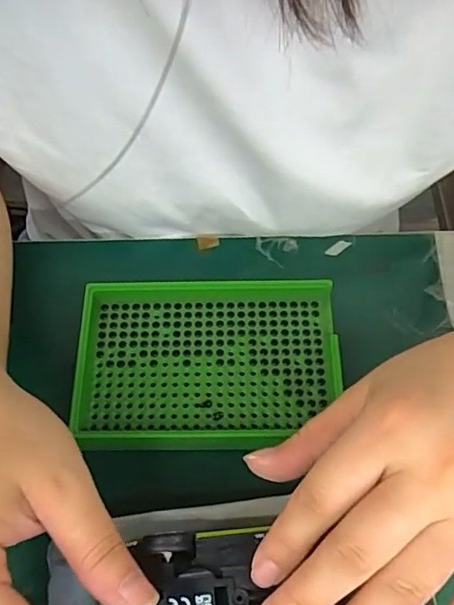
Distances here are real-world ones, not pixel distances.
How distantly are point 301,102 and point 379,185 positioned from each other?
67 millimetres

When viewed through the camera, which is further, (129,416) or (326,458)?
(129,416)

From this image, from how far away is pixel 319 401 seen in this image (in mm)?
272

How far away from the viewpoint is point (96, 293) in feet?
0.990

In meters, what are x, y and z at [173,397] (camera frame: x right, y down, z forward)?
(-0.028, 0.051, 0.275)

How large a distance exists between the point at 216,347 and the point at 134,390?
0.165 ft

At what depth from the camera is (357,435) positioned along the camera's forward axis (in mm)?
177

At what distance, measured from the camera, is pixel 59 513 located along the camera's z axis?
17.7cm

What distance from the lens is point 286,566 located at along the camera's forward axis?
183 mm

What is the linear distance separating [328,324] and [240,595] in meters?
0.155

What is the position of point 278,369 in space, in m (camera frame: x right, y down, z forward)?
(0.028, 0.037, 0.282)

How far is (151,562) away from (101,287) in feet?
0.521

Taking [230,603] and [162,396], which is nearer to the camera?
[230,603]

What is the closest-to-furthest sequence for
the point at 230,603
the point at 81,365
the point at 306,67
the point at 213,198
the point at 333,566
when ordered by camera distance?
the point at 333,566 → the point at 230,603 → the point at 306,67 → the point at 81,365 → the point at 213,198

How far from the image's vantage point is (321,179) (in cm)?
28.4

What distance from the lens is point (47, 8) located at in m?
0.233

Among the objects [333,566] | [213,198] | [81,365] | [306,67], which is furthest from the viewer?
[213,198]

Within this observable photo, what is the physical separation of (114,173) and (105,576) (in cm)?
20.5

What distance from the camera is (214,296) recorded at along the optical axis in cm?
30.7

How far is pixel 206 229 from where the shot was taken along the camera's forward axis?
0.337 metres

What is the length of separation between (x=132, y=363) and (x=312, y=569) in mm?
152

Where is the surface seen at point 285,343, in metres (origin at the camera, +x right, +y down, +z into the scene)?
(0.032, 0.024, 0.290)

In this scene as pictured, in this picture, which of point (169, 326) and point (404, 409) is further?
point (169, 326)
